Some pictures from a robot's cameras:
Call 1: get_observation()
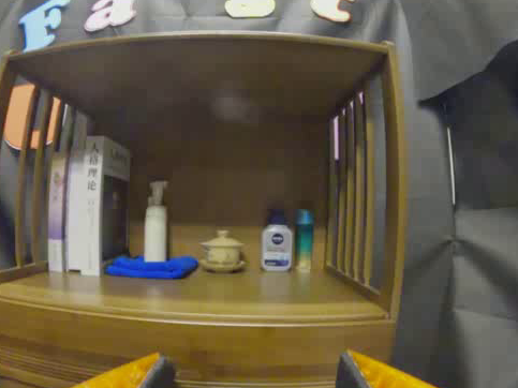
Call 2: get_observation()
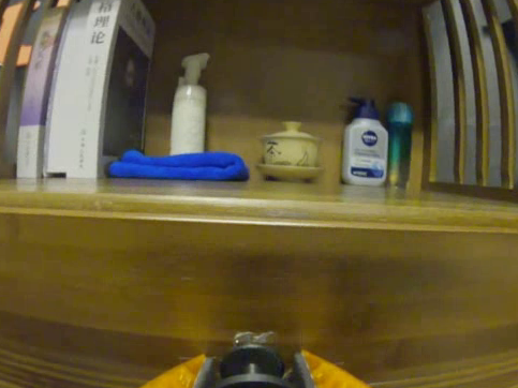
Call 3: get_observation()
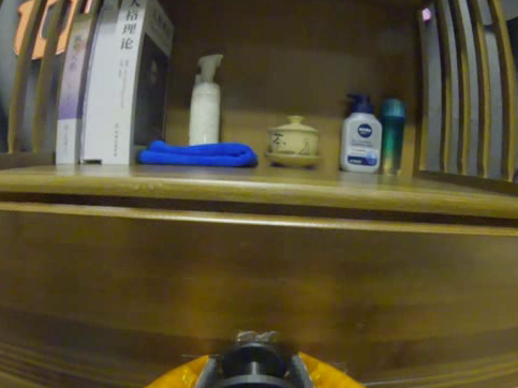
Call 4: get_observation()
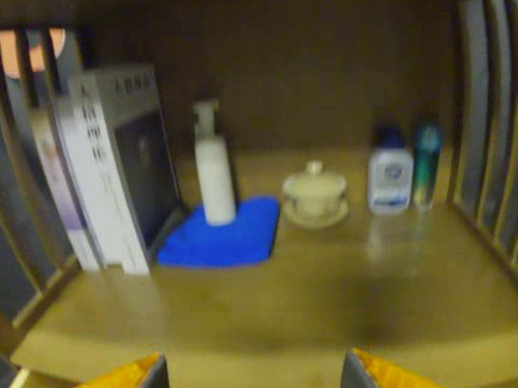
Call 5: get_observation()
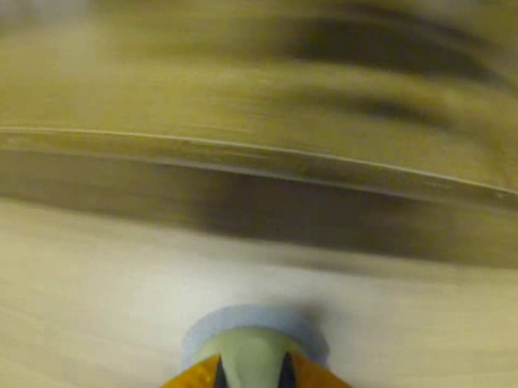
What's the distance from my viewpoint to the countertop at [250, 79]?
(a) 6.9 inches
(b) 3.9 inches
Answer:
(b) 3.9 inches
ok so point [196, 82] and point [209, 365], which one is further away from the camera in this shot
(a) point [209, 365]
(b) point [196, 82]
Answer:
(a) point [209, 365]
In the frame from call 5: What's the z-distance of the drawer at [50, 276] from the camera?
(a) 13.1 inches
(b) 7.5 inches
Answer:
(b) 7.5 inches
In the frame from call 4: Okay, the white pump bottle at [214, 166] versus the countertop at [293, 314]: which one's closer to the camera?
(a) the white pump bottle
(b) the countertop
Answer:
(b) the countertop
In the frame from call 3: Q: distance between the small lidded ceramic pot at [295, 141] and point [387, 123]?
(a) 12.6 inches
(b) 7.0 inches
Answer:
(b) 7.0 inches
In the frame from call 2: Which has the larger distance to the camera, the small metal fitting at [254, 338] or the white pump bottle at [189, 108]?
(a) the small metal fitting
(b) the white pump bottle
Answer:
(b) the white pump bottle
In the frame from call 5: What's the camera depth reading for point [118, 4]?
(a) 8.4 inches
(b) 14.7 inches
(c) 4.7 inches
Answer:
(c) 4.7 inches
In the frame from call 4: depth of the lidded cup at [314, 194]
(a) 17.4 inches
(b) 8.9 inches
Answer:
(a) 17.4 inches
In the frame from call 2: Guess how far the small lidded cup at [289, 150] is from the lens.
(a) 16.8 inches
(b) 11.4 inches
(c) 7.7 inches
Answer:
(a) 16.8 inches
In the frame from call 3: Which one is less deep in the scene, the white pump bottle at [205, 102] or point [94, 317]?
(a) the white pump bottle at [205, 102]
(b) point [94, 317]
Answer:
(b) point [94, 317]
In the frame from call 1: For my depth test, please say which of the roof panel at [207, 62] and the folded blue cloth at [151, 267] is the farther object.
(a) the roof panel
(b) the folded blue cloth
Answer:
(b) the folded blue cloth
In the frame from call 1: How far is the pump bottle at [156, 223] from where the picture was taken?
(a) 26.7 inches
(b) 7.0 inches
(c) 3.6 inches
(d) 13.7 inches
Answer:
(a) 26.7 inches
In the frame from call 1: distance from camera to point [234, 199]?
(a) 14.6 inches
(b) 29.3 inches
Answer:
(b) 29.3 inches
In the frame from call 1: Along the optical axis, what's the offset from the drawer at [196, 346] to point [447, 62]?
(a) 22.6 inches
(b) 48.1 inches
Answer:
(a) 22.6 inches
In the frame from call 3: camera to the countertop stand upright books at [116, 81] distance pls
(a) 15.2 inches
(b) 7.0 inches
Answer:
(a) 15.2 inches
